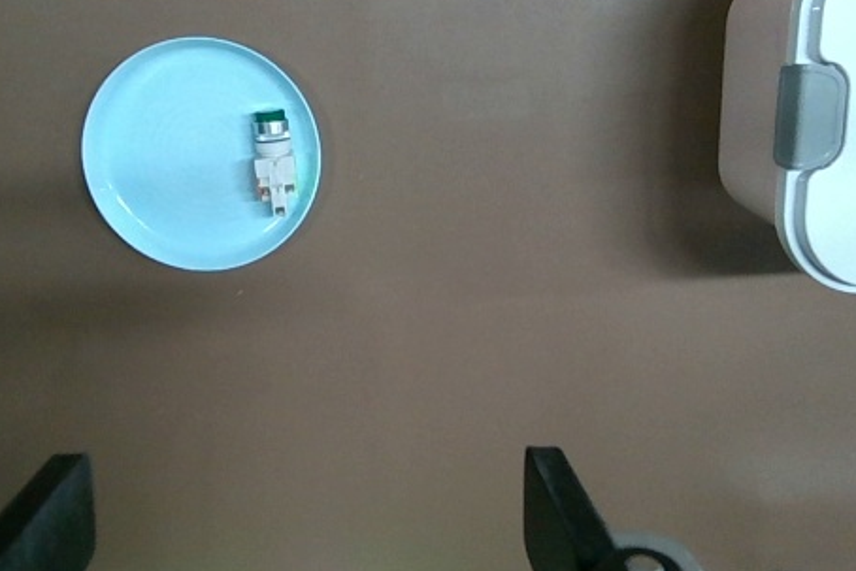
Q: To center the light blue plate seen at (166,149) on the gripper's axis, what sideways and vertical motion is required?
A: The in-plane displacement from the gripper axis to the light blue plate seen at (166,149) amounts to 14.3 centimetres left and 5.8 centimetres up.
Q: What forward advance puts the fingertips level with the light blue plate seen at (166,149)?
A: Ignoring sideways offset, the light blue plate seen at (166,149) is ahead of the fingertips along the tool axis by 42.2 centimetres.
